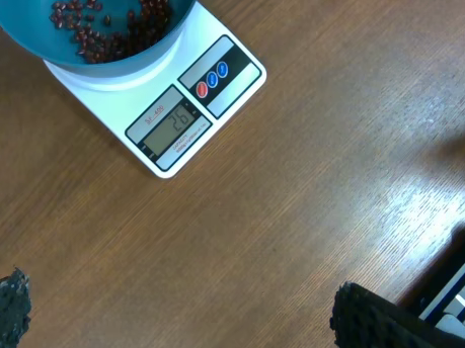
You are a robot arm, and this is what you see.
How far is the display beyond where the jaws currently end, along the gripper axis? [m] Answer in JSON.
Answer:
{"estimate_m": 0.242}
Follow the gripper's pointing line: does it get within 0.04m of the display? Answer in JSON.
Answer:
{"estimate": true}
